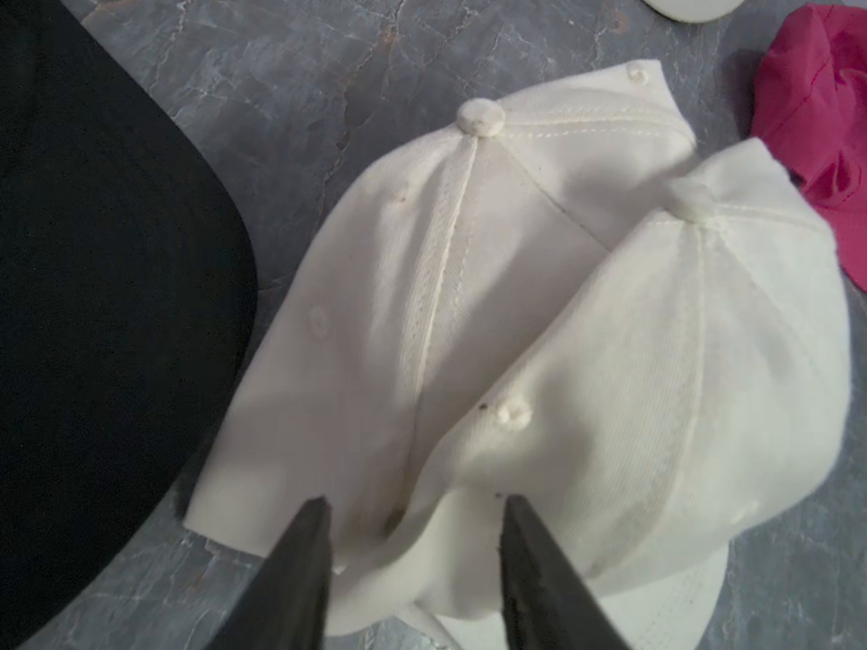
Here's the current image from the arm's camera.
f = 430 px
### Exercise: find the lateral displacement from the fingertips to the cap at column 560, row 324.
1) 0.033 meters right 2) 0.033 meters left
1

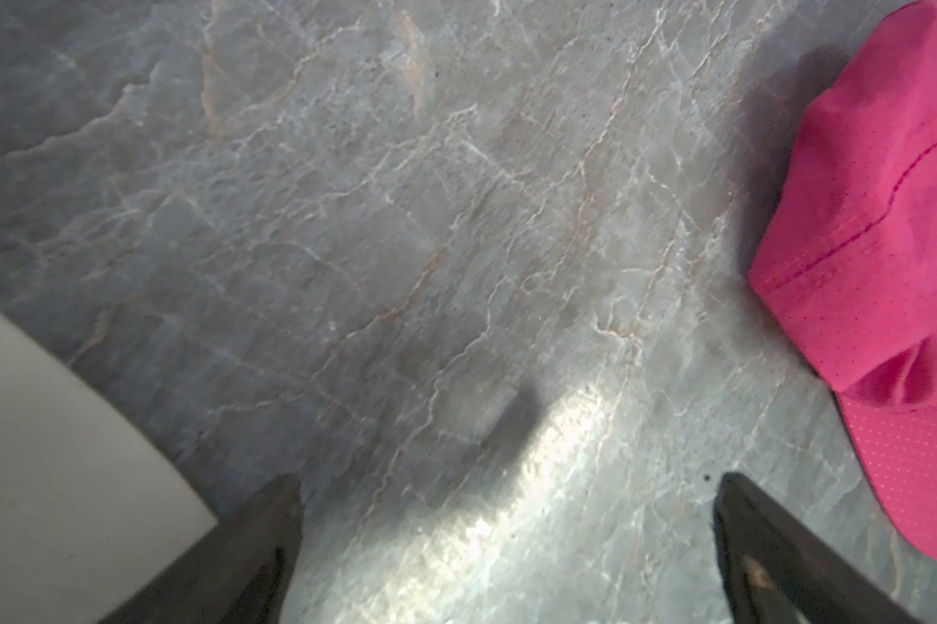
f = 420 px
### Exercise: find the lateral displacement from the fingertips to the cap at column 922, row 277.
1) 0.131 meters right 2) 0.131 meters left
1

